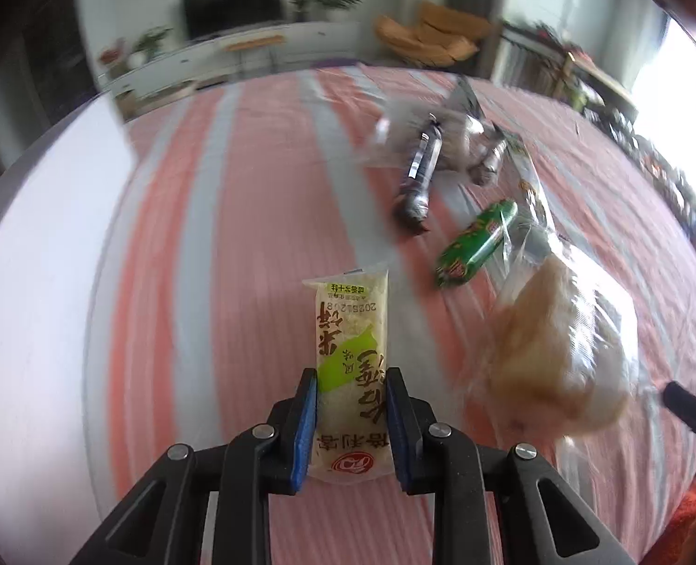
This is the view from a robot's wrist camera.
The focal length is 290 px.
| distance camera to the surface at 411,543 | 8.5 cm |
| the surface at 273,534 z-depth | 8.7 cm |
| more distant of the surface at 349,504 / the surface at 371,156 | the surface at 371,156 |
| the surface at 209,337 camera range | 13.7 cm |
